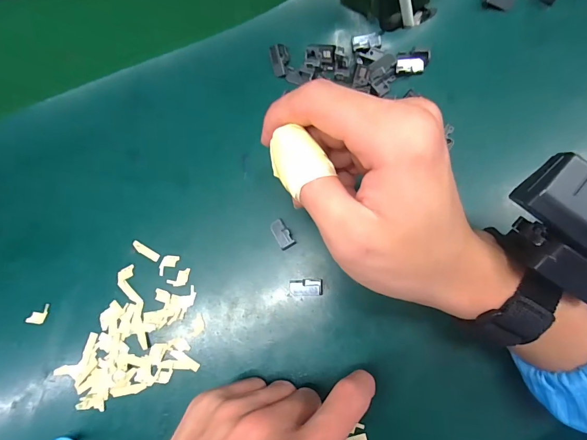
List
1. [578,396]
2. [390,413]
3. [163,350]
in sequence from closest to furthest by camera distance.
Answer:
[578,396] → [390,413] → [163,350]

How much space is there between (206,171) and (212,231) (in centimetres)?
4.6

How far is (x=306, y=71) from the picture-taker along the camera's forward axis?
253mm

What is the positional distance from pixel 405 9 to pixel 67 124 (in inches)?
10.53

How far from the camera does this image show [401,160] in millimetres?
128

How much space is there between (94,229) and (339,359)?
0.201 m

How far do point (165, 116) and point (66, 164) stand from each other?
0.287 feet

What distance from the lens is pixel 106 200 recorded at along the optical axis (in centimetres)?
26.3

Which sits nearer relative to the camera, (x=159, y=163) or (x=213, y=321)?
(x=213, y=321)

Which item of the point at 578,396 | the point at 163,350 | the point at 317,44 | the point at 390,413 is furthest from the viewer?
the point at 317,44

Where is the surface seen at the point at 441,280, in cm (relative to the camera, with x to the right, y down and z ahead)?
(6.8, 2.8, 15.1)

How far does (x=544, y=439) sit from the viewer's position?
0.187m

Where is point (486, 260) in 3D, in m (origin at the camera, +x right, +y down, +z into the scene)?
(0.092, 0.019, 0.155)

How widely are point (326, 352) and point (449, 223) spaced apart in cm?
12.4

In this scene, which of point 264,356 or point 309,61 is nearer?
point 264,356

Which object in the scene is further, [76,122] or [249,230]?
[76,122]

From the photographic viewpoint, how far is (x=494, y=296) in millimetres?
153

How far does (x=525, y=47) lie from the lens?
0.818 ft

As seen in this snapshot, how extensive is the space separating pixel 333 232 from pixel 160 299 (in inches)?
6.01

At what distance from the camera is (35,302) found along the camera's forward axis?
0.820 ft

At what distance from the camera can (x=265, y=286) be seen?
0.772 feet

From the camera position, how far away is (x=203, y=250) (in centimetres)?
24.5

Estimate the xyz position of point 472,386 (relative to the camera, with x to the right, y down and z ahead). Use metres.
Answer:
(0.112, 0.104, 0.202)
